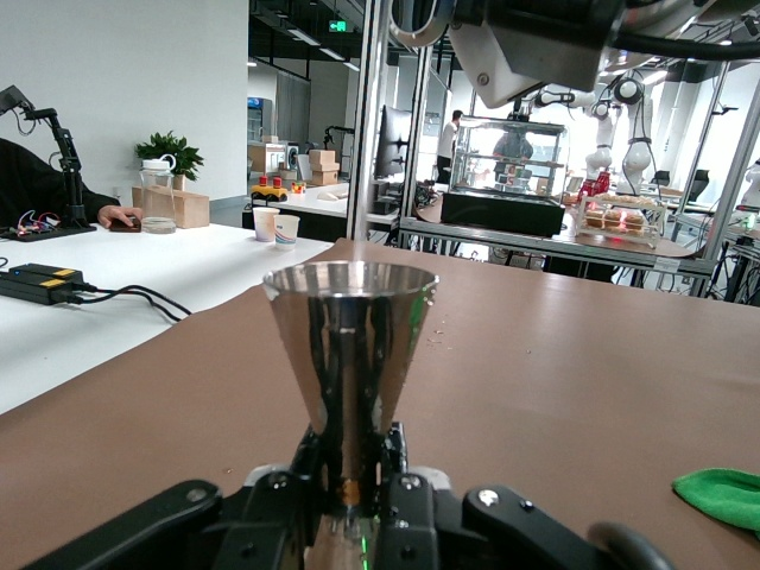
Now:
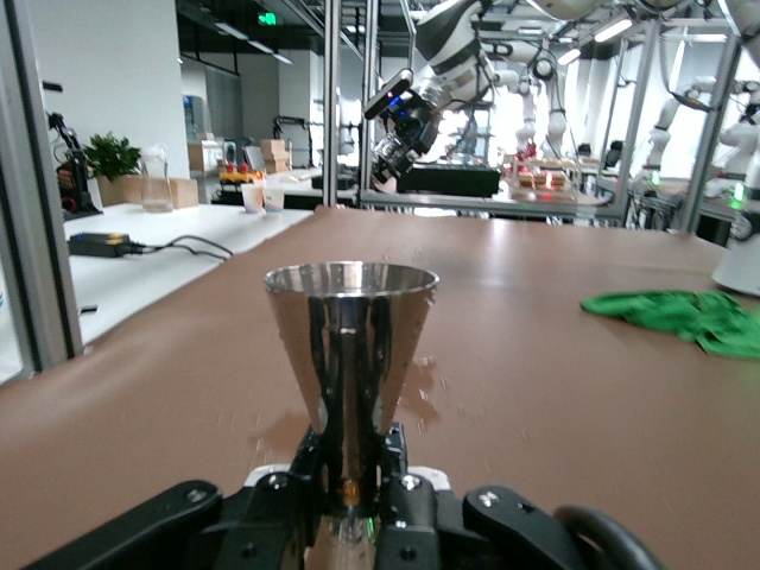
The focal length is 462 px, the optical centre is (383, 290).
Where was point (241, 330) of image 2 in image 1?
[90, 498]
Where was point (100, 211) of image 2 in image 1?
[93, 228]
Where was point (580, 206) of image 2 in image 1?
[659, 257]
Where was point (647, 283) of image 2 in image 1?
out of view
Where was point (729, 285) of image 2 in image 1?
out of view
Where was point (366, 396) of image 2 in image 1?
on the gripper
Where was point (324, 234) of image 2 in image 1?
hidden
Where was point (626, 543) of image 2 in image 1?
on the gripper
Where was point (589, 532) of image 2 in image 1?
on the gripper
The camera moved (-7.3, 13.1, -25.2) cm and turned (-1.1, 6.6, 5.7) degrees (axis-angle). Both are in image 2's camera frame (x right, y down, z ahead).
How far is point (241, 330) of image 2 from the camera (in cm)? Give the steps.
In image 1: (90, 498)
Lens distortion: small
With the camera's turn undone = (90, 498) rotated by (1.1, -6.6, -5.7) degrees = (37, 537)
Disparity in y = 537 − 330 = 207 px
Pixels from centre = 537 − 290 = 247 px
Depth = (focal length × move down − pixels from centre × move ahead) ÷ disparity = (462 × 13.1 − 247 × (-25.2)) ÷ 207 = (6052.2 − (-6224.4)) ÷ 207 = 12276.6 ÷ 207 = 59.3 cm
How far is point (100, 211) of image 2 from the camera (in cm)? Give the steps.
In image 1: (93, 228)
Lens distortion: small
With the camera's turn undone = (93, 228) rotated by (1.1, -6.6, -5.7) degrees = (6, 248)
Disparity in x = 6 − 100 = -94 px
Pixels from centre = 6 − 383 = -377 px
Depth = (focal length × move right − pixels from centre × move ahead) ÷ disparity = (462 × (-7.3) − (-377) × (-25.2)) ÷ (-94) = (-3372.6 − 9500.4) ÷ (-94) = -12873 ÷ (-94) = 136.9 cm
